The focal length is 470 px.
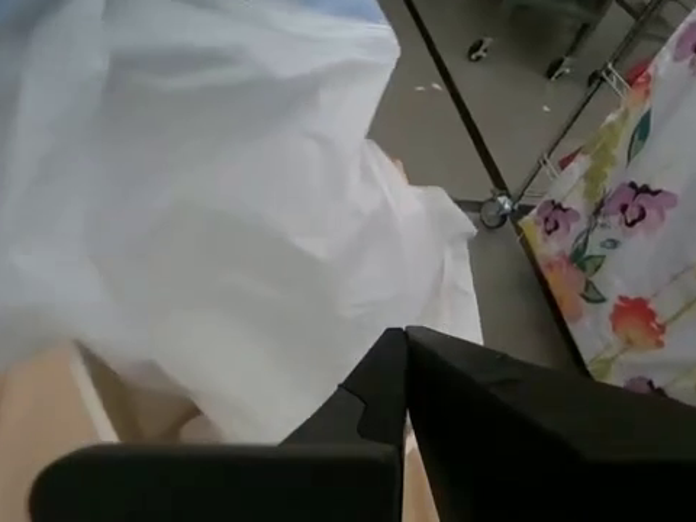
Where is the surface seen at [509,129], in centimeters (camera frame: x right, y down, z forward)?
(83.3, -67.5, 239.7)

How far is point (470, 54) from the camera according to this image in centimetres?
279.5

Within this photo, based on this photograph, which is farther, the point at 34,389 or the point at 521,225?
the point at 521,225

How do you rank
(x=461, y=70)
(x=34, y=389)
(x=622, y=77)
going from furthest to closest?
(x=461, y=70) > (x=622, y=77) > (x=34, y=389)

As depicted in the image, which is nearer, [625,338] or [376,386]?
[376,386]

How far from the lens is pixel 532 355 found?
4.939ft

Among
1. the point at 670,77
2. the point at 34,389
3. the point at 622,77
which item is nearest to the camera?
the point at 34,389

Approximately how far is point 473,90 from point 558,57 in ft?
3.157

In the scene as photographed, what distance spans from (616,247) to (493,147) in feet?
3.719

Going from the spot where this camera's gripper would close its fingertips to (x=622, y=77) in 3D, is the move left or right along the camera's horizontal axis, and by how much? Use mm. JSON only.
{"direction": "right", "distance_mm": 765}

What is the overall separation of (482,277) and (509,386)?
1675 millimetres

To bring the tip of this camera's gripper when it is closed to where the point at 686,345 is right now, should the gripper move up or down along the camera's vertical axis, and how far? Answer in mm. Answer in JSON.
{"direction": "down", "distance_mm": 176}

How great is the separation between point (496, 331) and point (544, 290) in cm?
28.1

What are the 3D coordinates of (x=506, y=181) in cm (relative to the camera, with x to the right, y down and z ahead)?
(72.0, -35.8, 211.1)

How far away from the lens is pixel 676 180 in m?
1.099

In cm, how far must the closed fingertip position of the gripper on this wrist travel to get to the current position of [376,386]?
3.7

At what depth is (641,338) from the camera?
3.834 feet

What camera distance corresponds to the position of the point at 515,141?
2343 mm

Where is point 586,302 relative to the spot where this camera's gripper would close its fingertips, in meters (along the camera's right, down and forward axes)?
(0.680, 0.101, 1.234)

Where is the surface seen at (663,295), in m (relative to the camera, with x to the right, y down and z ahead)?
(0.772, 0.083, 1.123)

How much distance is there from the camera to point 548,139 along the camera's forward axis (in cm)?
242.7

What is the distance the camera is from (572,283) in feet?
4.567

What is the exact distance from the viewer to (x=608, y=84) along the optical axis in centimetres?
135.9

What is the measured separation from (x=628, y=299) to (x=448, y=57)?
2.013m

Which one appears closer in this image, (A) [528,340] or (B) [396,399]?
(B) [396,399]

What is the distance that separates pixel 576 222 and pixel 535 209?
0.191 meters

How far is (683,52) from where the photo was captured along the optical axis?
3.572ft
